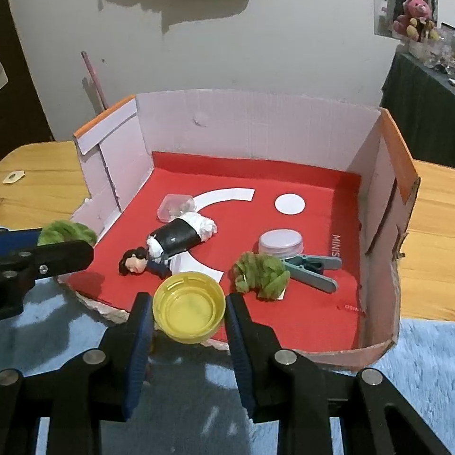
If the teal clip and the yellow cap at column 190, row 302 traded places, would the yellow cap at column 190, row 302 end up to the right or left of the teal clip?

right

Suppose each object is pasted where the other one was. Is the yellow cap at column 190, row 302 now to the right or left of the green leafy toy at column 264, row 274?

right

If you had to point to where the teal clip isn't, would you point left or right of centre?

left

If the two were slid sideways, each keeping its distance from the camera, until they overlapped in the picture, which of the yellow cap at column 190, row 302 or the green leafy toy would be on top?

the yellow cap

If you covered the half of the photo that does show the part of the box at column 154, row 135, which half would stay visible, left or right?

right

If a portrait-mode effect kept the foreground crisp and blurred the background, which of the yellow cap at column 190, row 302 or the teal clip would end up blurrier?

the teal clip

